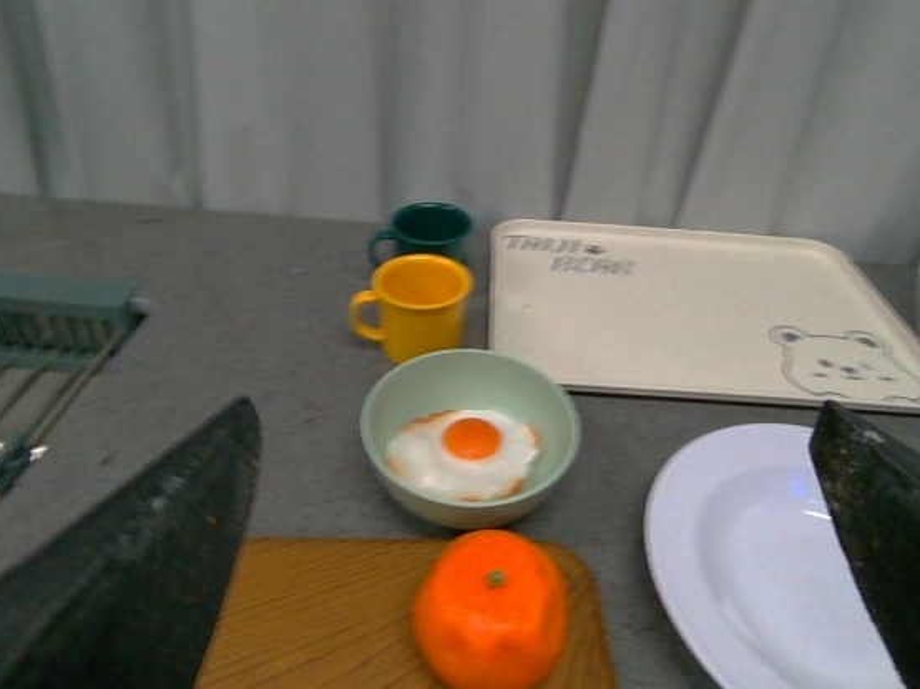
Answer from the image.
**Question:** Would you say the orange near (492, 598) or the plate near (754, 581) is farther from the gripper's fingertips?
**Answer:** The plate.

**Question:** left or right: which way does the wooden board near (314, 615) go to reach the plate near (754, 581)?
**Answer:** Right.

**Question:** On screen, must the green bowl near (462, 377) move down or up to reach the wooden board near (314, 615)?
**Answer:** Down.

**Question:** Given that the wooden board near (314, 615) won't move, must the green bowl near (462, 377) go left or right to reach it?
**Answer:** Left.

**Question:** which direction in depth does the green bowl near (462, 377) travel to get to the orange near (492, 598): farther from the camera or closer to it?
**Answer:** Closer.

